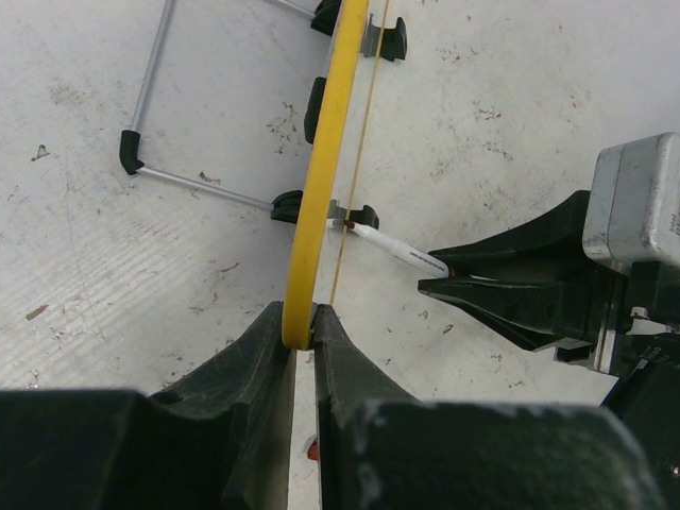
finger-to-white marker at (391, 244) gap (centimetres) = 13.7
